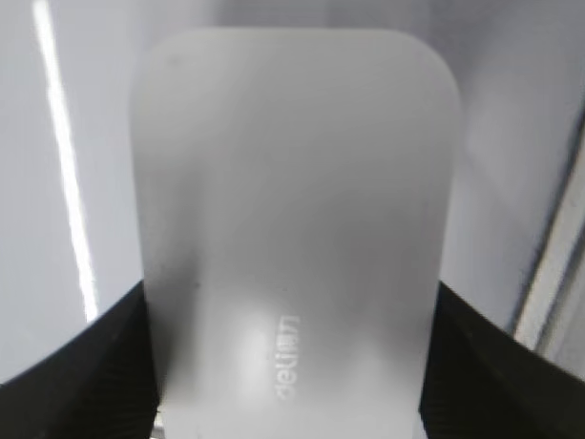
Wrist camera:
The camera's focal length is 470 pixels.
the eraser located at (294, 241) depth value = 9.5 cm
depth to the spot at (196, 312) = 10.1 cm
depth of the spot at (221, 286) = 9.9 cm
